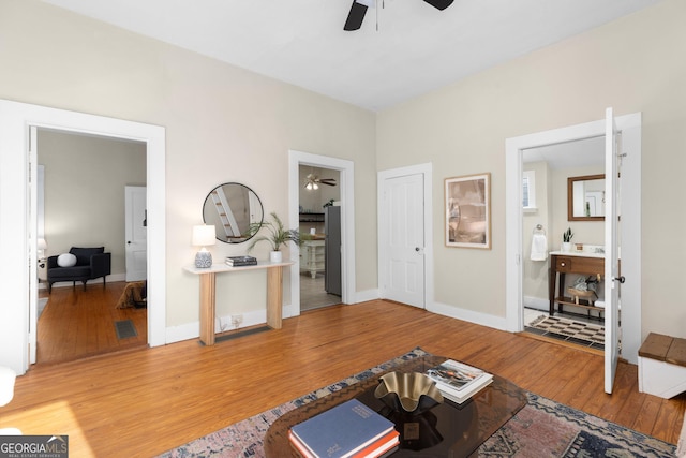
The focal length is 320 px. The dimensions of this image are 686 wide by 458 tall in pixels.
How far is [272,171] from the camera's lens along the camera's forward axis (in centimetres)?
429

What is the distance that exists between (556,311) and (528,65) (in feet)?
12.1

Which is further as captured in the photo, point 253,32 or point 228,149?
point 228,149

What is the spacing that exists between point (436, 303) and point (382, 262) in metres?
1.22

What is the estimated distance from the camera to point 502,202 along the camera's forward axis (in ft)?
12.9

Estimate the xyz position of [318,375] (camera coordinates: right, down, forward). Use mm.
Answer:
(-209, 1272, 2730)

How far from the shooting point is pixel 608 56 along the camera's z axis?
3.11 metres

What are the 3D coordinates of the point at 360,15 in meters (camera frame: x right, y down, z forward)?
(0.15, -1.77, 2.62)

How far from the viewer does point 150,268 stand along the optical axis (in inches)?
135

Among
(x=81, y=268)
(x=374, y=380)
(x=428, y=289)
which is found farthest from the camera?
(x=81, y=268)

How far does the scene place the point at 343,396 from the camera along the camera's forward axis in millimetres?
1705

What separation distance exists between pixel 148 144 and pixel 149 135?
9 centimetres

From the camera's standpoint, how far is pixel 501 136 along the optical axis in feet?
12.9

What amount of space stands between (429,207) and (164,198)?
3478 millimetres

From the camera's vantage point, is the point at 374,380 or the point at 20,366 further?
the point at 20,366

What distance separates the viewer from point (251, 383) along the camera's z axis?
2.61 m

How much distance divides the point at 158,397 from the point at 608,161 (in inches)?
153

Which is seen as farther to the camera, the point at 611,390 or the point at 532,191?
the point at 532,191

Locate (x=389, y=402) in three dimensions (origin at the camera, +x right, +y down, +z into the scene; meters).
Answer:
(0.24, 0.89, 1.62)

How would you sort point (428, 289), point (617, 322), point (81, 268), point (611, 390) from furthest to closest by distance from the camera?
1. point (81, 268)
2. point (428, 289)
3. point (617, 322)
4. point (611, 390)

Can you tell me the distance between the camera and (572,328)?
414 cm

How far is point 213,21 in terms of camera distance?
3117 mm

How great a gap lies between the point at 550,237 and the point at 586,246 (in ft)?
1.63
